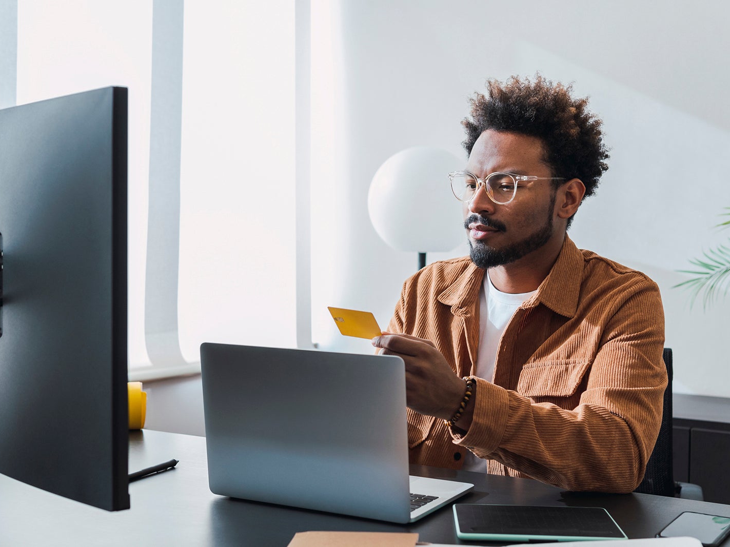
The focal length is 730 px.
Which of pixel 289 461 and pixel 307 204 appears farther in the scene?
pixel 307 204

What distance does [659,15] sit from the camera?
307 cm

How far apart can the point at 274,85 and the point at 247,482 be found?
9.28ft

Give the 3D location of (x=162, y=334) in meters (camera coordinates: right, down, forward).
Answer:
(-0.82, 0.25, 2.93)

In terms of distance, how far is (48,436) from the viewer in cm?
70

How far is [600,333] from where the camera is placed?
1.46m

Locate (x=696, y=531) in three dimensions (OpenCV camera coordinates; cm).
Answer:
(44, 34, 96)

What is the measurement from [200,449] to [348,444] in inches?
22.5

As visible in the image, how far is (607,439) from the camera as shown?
1244 mm

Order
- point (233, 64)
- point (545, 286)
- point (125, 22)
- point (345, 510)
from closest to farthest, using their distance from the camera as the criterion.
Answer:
point (345, 510) < point (545, 286) < point (125, 22) < point (233, 64)

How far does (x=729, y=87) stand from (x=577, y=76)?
62cm

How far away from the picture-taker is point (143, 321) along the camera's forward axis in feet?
9.32

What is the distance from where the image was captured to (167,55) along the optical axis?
294cm

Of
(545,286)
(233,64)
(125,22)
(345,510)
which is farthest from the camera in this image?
(233,64)

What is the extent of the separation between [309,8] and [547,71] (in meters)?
1.35

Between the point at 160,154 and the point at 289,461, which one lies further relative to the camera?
the point at 160,154

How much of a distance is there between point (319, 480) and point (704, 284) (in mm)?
2406

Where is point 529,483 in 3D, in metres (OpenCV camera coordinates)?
(0.27, 0.35, 1.22)

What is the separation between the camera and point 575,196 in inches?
70.3

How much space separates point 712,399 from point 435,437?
6.13 ft

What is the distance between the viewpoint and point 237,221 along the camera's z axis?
332cm

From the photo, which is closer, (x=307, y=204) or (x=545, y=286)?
(x=545, y=286)

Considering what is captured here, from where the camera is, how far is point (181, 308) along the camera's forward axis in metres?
3.02
